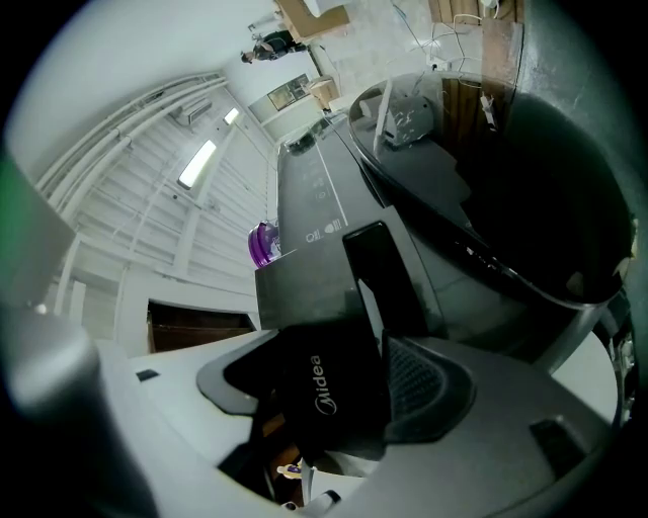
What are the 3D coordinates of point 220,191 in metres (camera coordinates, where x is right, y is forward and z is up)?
(-1.905, 2.262, 1.187)

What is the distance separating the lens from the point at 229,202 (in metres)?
2.423

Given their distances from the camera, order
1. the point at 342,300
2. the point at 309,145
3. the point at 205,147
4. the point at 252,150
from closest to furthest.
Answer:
the point at 342,300 → the point at 309,145 → the point at 205,147 → the point at 252,150

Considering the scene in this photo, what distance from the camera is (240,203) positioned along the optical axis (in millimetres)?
2706

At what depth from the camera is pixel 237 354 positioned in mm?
64

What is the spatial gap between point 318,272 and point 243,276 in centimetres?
254.1

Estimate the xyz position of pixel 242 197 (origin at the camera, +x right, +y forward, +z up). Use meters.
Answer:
(-1.768, 2.815, 1.262)

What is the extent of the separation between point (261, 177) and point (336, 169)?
4.566 m

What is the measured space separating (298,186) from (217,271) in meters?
2.195

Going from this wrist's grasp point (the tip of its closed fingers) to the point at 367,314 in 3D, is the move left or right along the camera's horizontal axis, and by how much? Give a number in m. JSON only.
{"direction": "right", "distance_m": 0.032}

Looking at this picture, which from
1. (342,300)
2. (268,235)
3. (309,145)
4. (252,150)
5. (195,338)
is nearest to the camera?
(342,300)

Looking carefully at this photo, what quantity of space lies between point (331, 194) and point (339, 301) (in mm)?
136

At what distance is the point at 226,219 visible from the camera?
2.257m

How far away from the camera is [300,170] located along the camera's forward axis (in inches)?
9.02

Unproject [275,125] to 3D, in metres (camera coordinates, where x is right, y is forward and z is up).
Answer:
(-1.805, 4.186, 4.607)

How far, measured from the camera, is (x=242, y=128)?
3.122 metres

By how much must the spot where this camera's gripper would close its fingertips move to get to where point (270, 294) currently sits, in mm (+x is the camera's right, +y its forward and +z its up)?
(-39, 12, 24)

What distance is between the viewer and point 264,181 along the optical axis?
3.890m

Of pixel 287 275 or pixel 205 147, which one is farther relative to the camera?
pixel 205 147

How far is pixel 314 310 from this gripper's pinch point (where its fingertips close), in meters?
0.017

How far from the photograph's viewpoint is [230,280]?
1.991 metres

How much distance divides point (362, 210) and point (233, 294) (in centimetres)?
202.1

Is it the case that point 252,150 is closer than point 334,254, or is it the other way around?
point 334,254

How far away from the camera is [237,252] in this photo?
2.296 meters

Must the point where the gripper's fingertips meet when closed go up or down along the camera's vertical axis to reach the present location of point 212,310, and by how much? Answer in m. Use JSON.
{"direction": "down", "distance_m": 0.517}

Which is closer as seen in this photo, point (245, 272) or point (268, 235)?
point (268, 235)

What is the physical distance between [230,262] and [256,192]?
2.117 m
